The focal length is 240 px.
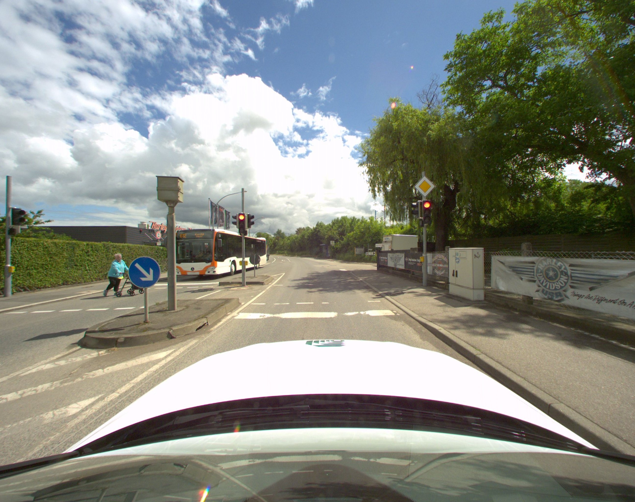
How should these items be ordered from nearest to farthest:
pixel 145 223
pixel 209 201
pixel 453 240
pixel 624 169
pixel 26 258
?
1. pixel 26 258
2. pixel 624 169
3. pixel 453 240
4. pixel 209 201
5. pixel 145 223

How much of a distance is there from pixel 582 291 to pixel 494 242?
15.4 metres

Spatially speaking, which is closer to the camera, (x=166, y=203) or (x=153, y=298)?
(x=166, y=203)

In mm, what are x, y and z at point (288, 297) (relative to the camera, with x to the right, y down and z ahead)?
(-1104, 1550, 7825)

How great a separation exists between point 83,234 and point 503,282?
34867 millimetres

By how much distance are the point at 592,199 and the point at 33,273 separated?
26536 mm

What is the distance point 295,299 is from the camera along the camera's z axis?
7.40m

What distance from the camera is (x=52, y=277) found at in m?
10.0

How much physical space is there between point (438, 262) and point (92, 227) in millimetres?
32510

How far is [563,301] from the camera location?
165 inches

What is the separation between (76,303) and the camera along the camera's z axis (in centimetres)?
765

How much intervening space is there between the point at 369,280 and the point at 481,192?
10573 millimetres

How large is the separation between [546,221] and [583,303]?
45.2ft

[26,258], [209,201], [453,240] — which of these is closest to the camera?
[26,258]

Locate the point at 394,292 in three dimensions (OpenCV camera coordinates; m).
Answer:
(2.42, 1.41, 7.96)

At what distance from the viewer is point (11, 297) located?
8.28m

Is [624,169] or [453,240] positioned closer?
[624,169]

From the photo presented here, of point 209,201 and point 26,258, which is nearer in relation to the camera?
point 26,258

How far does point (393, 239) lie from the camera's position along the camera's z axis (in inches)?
1035

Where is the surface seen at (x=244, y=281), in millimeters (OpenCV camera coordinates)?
(-3413, 1366, 10410)

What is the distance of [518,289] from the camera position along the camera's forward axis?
16.8ft

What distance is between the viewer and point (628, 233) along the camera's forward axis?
11.0m

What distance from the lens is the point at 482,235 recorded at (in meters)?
18.8
